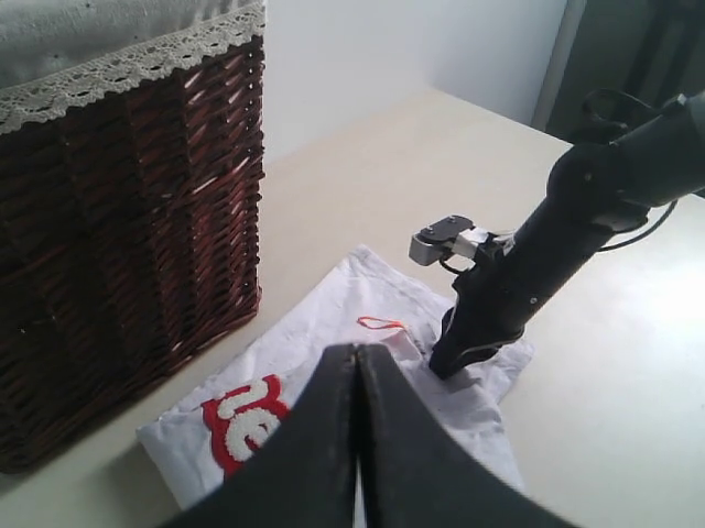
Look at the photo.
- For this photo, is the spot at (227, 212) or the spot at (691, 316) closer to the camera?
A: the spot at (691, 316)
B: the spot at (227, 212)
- B
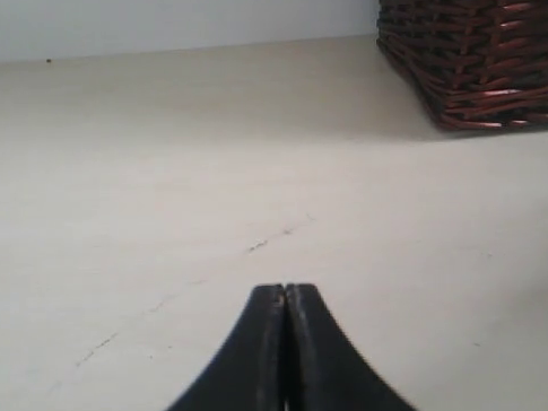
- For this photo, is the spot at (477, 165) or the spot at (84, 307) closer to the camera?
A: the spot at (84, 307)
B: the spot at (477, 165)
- A
